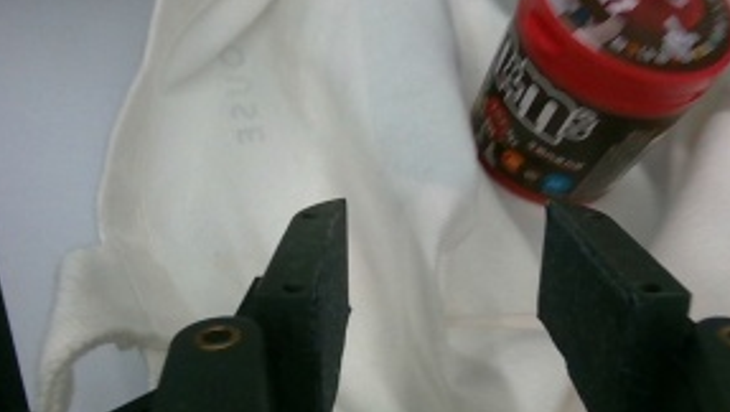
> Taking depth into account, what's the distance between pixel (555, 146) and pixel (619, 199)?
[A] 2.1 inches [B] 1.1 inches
A
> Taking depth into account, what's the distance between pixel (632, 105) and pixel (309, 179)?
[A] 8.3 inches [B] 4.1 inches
B
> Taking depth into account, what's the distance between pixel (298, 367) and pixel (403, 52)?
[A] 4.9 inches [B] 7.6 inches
A
